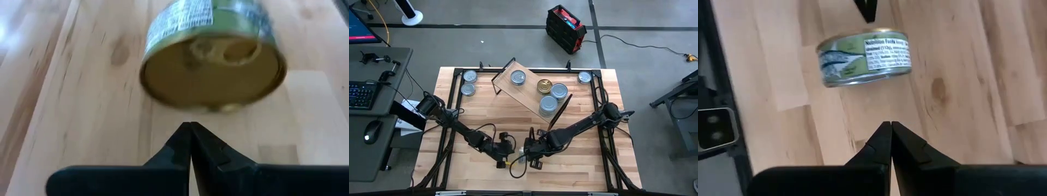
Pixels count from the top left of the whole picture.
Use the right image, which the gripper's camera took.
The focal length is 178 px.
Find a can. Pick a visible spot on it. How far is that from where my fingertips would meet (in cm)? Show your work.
Where the fingertips would meet: pixel (893, 129), depth ≈ 10.9 cm
Can: pixel (862, 56), depth ≈ 13.2 cm
Forward = object depth − fingertip depth = 13.2 − 10.9 = 2.3 cm
Right of the fingertips ≈ -2.0 cm
Down from the fingertips ≈ -5.0 cm
Total distance = √(forward² + right² + down²) = √(2.3² + (-2.0)² + (-5.0)²) = 5.9 cm
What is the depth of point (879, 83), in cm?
21.2
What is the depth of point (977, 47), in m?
0.203
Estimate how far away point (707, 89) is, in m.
0.206
